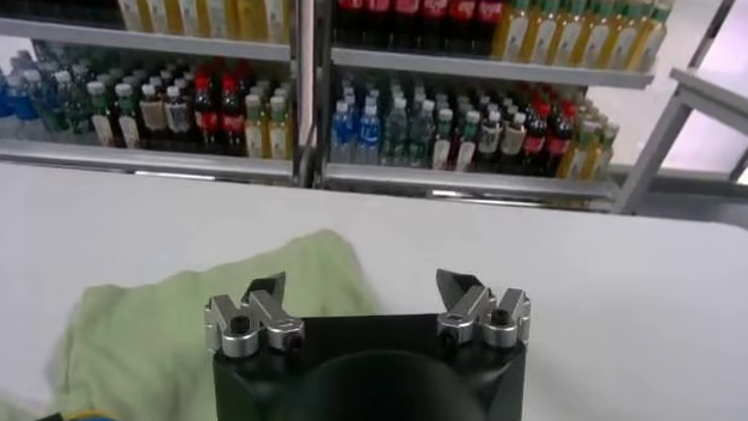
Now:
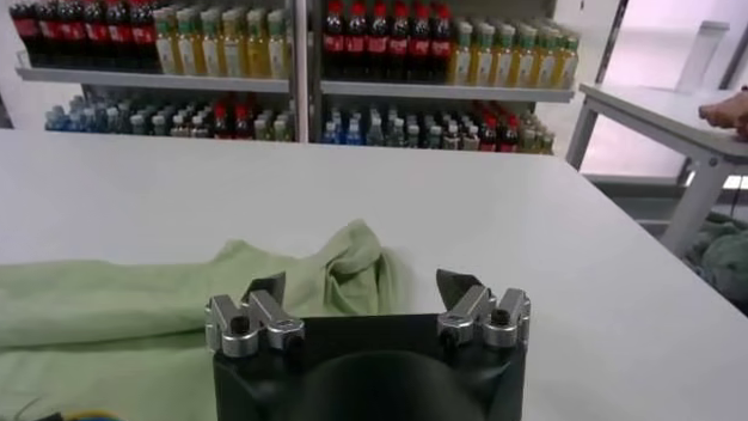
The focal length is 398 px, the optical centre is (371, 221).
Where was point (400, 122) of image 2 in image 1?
[430, 105]
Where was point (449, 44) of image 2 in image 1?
[502, 6]
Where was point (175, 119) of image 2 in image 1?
[144, 89]
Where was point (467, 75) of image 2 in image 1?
[521, 49]
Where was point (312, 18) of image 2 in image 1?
out of view
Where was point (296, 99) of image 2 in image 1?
[299, 70]
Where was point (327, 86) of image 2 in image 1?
[340, 55]
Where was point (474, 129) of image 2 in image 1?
[521, 118]
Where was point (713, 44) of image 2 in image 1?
out of view
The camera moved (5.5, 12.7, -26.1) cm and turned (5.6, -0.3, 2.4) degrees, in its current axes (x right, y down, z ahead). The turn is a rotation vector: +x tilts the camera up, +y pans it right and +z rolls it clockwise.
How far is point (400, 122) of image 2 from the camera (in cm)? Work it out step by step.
Same point in image 1: (430, 105)
Lens distortion: small
Without the rotation = (430, 105) rotated by (-5.6, 0.3, -2.4) degrees = (427, 144)
Shift in x = 427 - 400 = 27 px
Pixels from centre = 427 - 371 = 56 px
Depth = (focal length * move right - pixels from centre * move ahead) / shift = (398 * 5.5 - 56 * (-26.1)) / 27 = (2189 - (-1461.6)) / 27 = 3650.6 / 27 = 135.2 cm
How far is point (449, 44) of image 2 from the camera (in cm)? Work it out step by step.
Same point in image 1: (502, 6)
Lens distortion: small
Without the rotation = (502, 6) rotated by (-5.6, 0.3, -2.4) degrees = (490, 49)
Shift in x = 490 - 449 = 41 px
Pixels from centre = 490 - 371 = 119 px
Depth = (focal length * move right - pixels from centre * move ahead) / shift = (398 * 5.5 - 119 * (-26.1)) / 41 = (2189 - (-3105.9)) / 41 = 5294.9 / 41 = 129.1 cm
